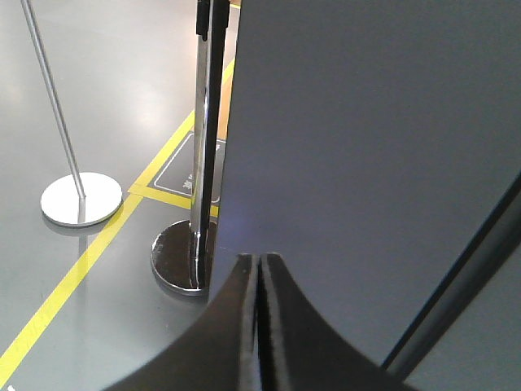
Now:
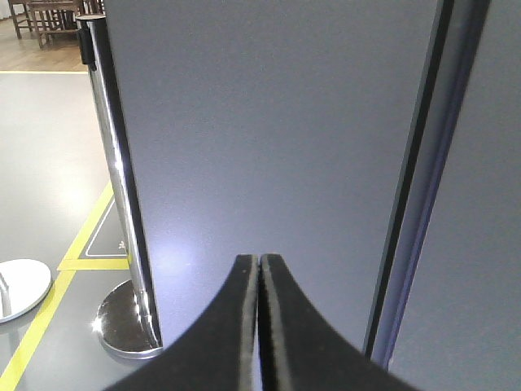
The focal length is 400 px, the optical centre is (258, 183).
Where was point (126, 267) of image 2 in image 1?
[188, 207]
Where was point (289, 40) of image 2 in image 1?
[401, 103]
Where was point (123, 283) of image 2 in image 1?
[182, 221]
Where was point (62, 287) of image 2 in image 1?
[129, 208]
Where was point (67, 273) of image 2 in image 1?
[136, 197]
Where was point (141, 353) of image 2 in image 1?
[183, 289]
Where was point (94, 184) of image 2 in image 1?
[172, 116]
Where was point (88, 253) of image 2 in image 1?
[156, 184]
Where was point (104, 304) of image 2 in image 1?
[162, 235]
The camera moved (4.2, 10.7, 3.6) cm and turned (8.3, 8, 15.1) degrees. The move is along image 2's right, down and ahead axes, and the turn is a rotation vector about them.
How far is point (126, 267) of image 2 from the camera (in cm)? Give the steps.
Match in image 1: (188, 207)
Lens distortion: small
With the camera's turn undone = (188, 207) rotated by (-8.3, -8, -15.1) degrees = (144, 294)
Disparity in y = 294 − 267 = 27 px
Pixels from centre = 294 − 183 = 111 px
Depth = (focal length × move down − pixels from centre × move ahead) ÷ disparity = (400 × 10.7 − 111 × 3.6) ÷ 27 = (4280 − 399.6) ÷ 27 = 3880.4 ÷ 27 = 143.7 cm
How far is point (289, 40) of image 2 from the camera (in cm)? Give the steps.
Match in image 1: (401, 103)
Lens distortion: small
With the camera's turn undone = (401, 103) rotated by (-8.3, -8, -15.1) degrees = (322, 138)
Disparity in y = 138 − 40 = 98 px
Pixels from centre = 138 − 183 = -45 px
Depth = (focal length × move down − pixels from centre × move ahead) ÷ disparity = (400 × 10.7 − (-45) × 3.6) ÷ 98 = (4280 − (-162)) ÷ 98 = 4442 ÷ 98 = 45.3 cm
